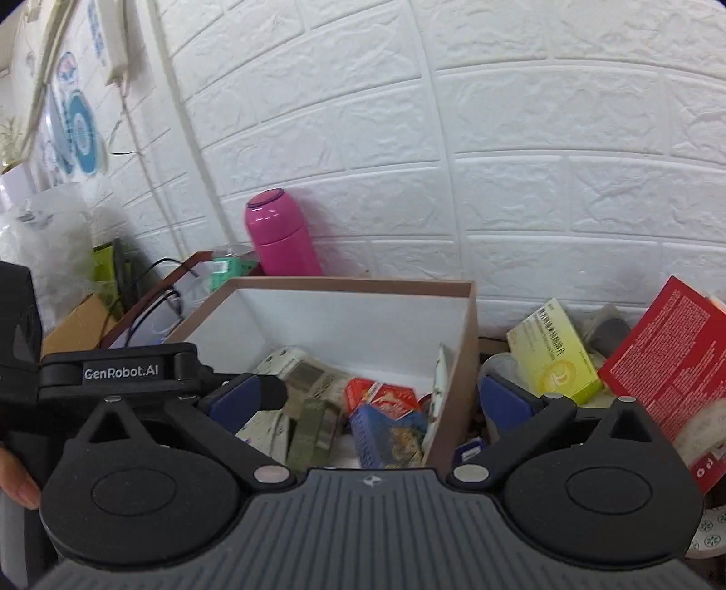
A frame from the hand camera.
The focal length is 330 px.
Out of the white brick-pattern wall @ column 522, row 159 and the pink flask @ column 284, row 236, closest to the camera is the white brick-pattern wall.
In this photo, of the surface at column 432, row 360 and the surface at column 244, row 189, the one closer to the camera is the surface at column 432, row 360.
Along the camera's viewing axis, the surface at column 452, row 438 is 19 centimetres out.
